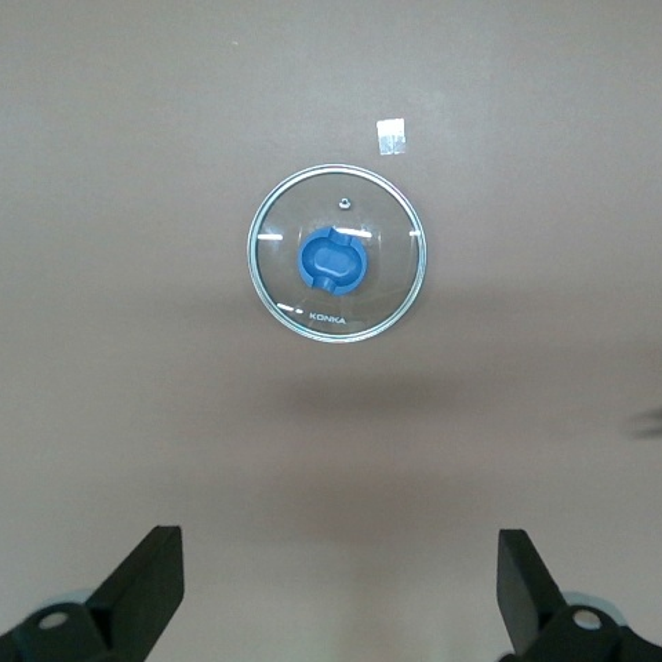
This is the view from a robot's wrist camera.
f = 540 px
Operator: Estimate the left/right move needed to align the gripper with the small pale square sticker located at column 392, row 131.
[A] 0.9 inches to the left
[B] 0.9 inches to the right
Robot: [B]
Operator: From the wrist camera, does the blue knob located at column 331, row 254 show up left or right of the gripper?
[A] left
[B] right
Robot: [A]
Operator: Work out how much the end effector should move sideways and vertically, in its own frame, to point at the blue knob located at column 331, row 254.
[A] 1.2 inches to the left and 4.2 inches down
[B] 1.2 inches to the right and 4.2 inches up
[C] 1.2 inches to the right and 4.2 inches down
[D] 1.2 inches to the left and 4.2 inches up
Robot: [D]
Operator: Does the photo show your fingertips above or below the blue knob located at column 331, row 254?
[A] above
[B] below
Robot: [B]
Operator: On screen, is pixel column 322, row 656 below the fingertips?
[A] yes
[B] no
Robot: [A]
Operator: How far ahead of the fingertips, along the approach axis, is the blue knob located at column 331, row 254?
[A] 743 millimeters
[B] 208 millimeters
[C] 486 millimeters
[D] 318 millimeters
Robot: [D]
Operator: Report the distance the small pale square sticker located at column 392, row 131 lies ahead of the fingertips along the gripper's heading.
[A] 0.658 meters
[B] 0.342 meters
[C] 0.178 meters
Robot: [B]
